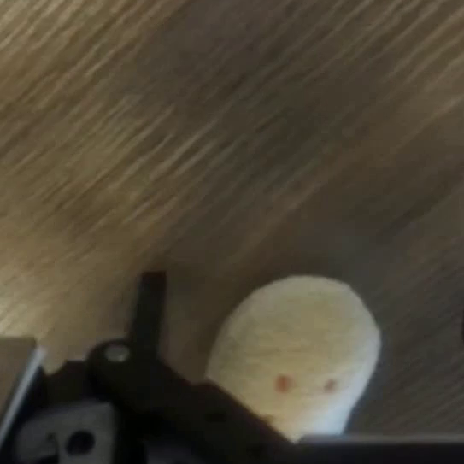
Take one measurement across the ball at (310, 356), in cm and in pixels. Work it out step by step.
Actual span ≈ 3.9 cm
Edges: (238, 306), (363, 393)
Span in the image = √((363 - 238)² + (393 - 306)²) = 152 px
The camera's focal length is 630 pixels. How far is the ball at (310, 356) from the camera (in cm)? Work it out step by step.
Distance from the camera = focal length × actual span / span in the image = 630 × 3.9 / 152 = 16.2 cm
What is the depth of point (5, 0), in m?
0.138
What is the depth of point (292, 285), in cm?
16.1
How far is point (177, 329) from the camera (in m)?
0.172
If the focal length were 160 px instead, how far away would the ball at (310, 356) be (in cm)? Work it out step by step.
Distance from the camera = focal length × actual span / span in the image = 160 × 3.9 / 152 = 4.1 cm
